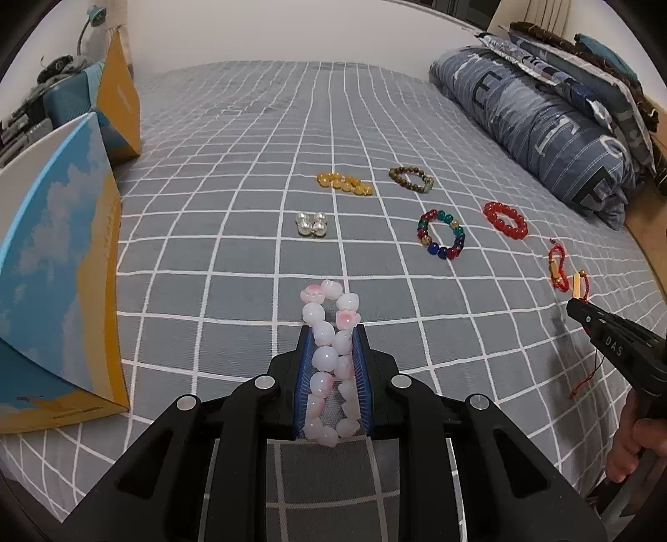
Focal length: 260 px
hey which is further back, pixel (x=344, y=484) or pixel (x=114, y=237)
Tell me briefly. -> pixel (x=114, y=237)
pixel (x=138, y=112) vs pixel (x=362, y=116), which is further away
Answer in a sentence. -> The farther one is pixel (x=362, y=116).
What is the direct line distance between pixel (x=138, y=112) and pixel (x=114, y=237)? Tell me briefly. -> Around 297 mm.
Please report the distance between the lens and pixel (x=389, y=189). Tell me briefly. -> Somewhere near 281 mm.
Range to pixel (x=317, y=469)? Answer in a sentence. -> The camera is 102 mm from pixel (x=317, y=469).
Estimate the distance between the camera and pixel (x=343, y=366). Tell me briefly. -> Looks like 120 mm.
Work out how far pixel (x=344, y=484) is from pixel (x=343, y=366). Tell me briefly. -> 66 mm
